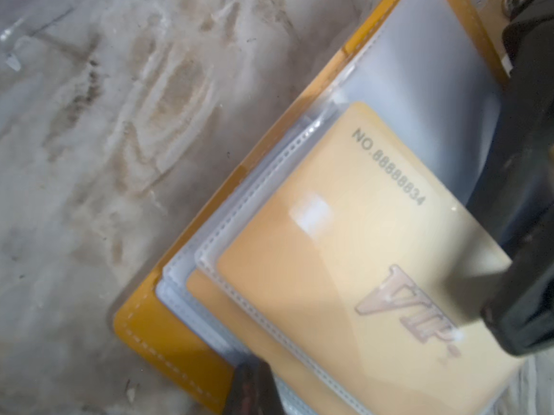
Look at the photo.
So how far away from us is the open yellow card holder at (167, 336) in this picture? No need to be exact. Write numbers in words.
Nine centimetres

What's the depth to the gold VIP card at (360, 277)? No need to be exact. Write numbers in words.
Nine centimetres

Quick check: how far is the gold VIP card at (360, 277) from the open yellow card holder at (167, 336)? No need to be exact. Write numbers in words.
Six centimetres

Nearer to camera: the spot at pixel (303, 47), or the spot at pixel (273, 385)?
The spot at pixel (273, 385)

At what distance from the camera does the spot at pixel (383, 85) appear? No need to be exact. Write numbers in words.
Ten centimetres

